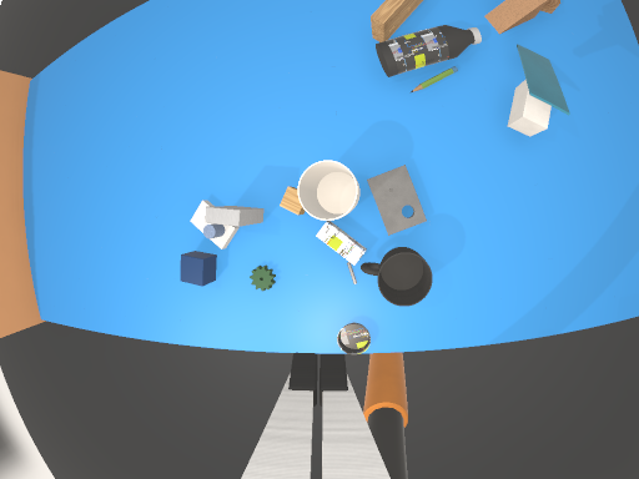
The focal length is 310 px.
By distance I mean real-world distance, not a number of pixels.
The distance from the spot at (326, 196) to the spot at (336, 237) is 7.2cm.
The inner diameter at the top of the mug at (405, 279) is 7.6cm.
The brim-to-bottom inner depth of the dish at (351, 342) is 1.5cm.
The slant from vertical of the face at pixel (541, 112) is 90°.
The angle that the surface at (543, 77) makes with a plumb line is 54°.
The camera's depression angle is 77°.
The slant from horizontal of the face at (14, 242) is 90°.
